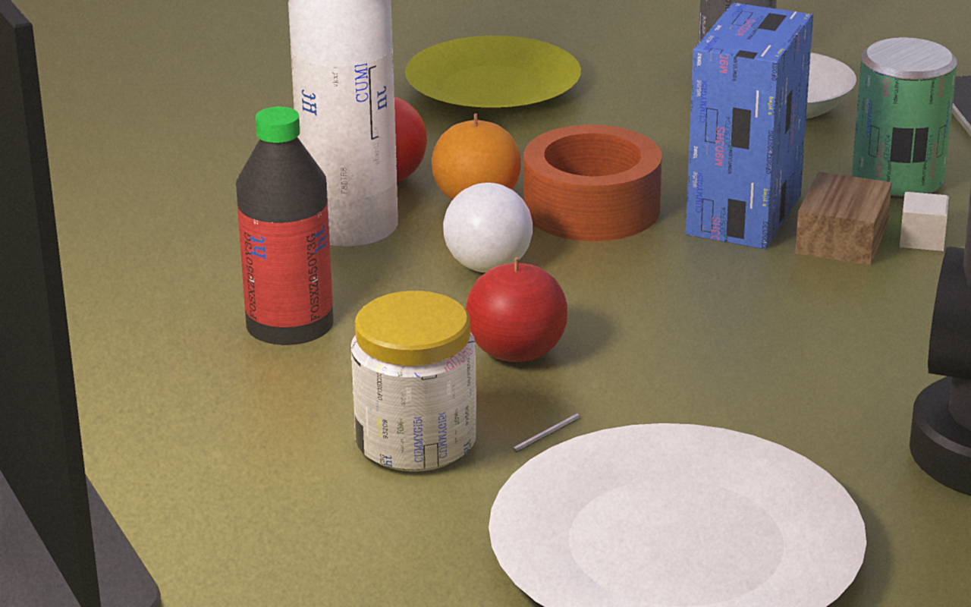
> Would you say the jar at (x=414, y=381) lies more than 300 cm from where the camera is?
No
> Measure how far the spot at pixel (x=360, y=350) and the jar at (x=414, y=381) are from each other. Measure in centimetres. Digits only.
4
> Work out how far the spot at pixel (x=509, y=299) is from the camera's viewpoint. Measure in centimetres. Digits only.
153
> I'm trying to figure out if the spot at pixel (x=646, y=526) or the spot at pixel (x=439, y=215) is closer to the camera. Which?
spot at pixel (x=646, y=526)
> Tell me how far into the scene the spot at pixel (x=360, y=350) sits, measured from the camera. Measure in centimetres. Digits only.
143
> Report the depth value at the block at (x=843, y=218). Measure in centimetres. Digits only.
168
